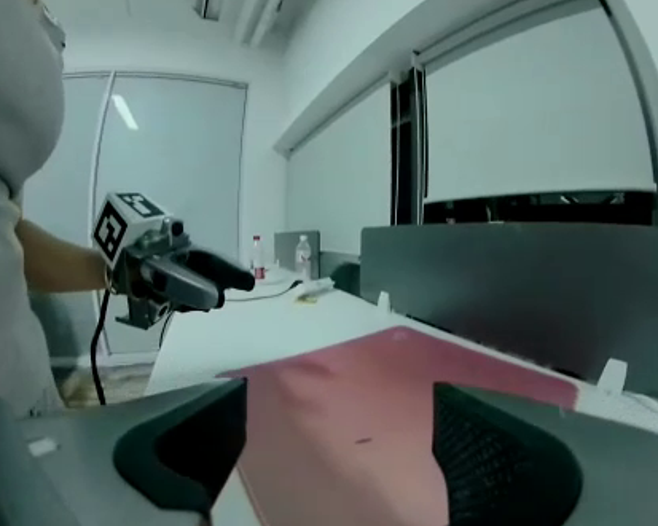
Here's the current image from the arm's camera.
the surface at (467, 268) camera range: 43.8 cm.
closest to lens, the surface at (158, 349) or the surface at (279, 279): The surface at (279, 279).
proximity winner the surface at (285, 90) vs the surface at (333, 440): The surface at (333, 440).
